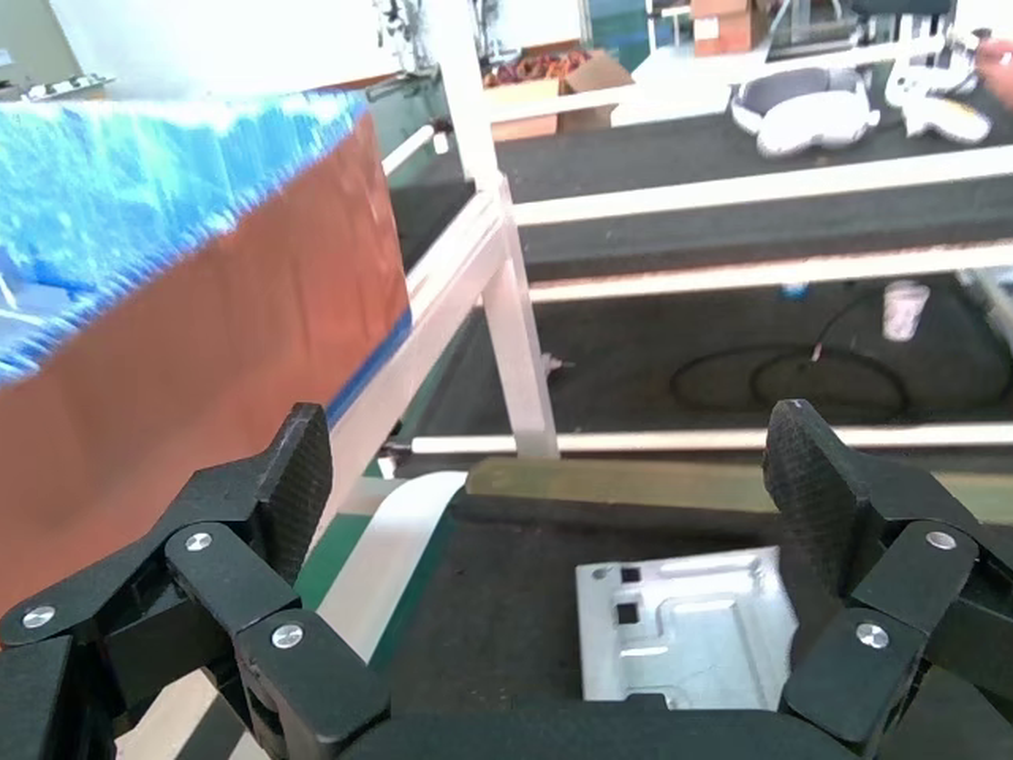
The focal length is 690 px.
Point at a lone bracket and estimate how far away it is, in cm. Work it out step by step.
Pixel: (681, 627)
Opposite edges: (580, 638), (797, 626)
Size in the image = √((797 − 580)² + (638 − 626)²) = 217 px
Actual size ≈ 11.8 cm
Depth = focal length × actual size ÷ size in the image = 690 × 11.8 ÷ 217 = 37.5 cm
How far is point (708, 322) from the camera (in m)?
1.420
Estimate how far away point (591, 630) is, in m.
0.365
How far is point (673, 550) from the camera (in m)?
0.428
